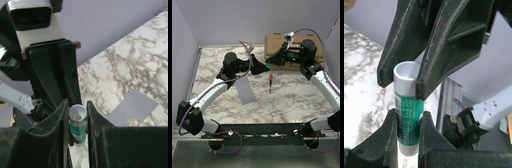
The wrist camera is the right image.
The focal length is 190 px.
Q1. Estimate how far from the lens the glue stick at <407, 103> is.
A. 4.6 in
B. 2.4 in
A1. A.

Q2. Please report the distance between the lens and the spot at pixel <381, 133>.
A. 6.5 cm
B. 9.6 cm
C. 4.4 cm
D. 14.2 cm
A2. B.

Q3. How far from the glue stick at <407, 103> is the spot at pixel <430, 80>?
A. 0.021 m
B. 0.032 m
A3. A.

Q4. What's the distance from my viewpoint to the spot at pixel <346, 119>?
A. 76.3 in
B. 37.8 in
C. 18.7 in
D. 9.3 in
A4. C.

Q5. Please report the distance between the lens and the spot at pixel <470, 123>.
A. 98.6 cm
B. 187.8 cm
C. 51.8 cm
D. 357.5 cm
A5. C.

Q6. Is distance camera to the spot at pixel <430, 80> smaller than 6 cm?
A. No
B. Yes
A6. A.

